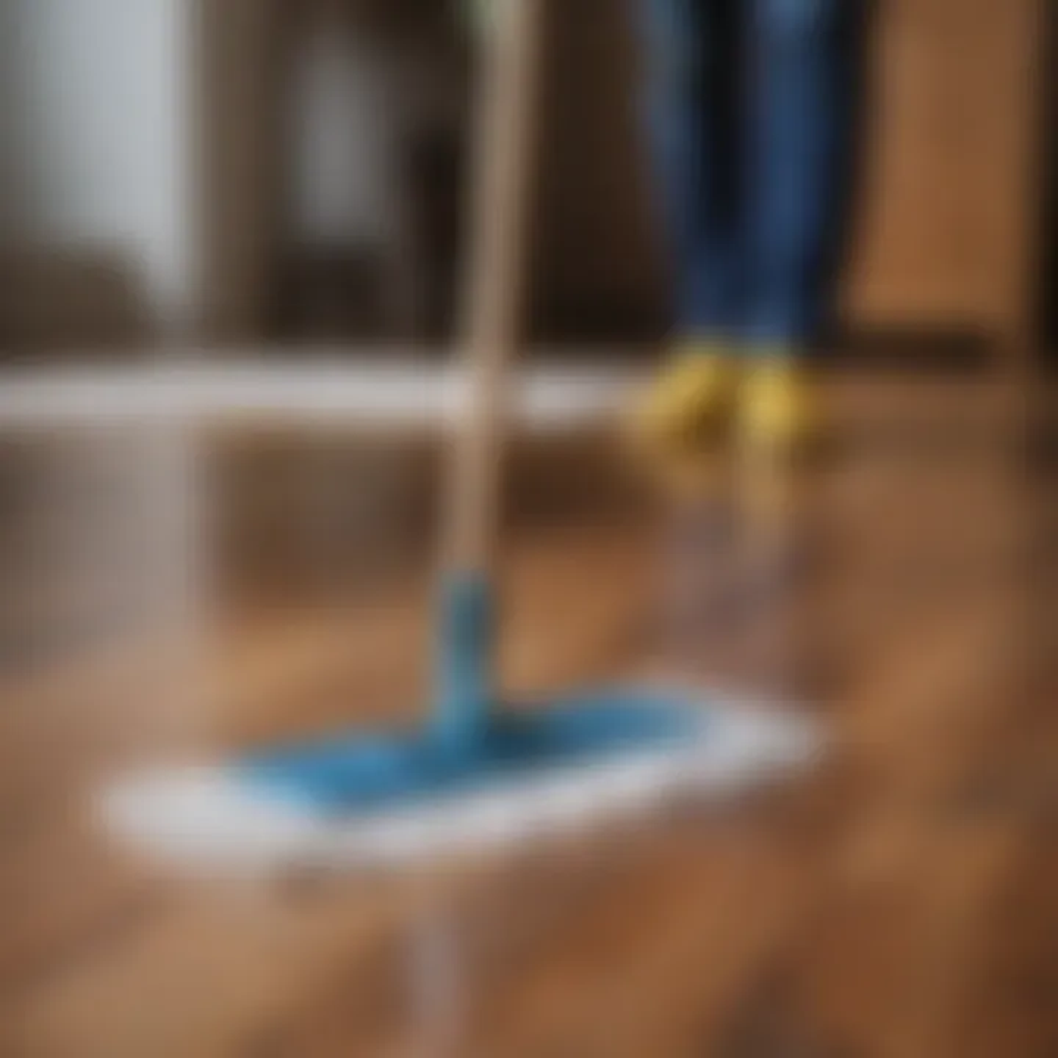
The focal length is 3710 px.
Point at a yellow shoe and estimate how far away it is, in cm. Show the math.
Pixel: (689, 403)
Edge pixels: (653, 454), (723, 353)
Size in pixels = sqrt((723 - 653)^2 + (454 - 353)^2) = 123 px
Actual size ≈ 13.6 cm
Depth = focal length * actual size / size in pixels = 3710 * 13.6 / 123 = 410.2 cm
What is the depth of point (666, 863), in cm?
237.9
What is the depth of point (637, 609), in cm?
302.5
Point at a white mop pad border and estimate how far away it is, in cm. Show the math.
Pixel: (463, 817)
Edge pixels: (122, 841), (816, 758)
Size in pixels = sqrt((816 - 122)^2 + (841 - 758)^2) = 699 px
Actual size ≈ 46.4 cm
Depth = focal length * actual size / size in pixels = 3710 * 46.4 / 699 = 246.3 cm
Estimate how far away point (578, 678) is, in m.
2.793
